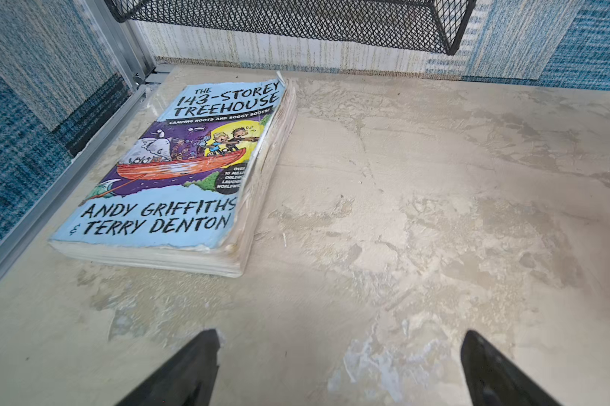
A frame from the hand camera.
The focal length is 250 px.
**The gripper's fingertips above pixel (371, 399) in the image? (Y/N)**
Y.

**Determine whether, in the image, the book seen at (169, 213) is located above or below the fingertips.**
Above.

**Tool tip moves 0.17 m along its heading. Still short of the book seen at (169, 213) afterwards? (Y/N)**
N.

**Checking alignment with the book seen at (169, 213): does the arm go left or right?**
Left.

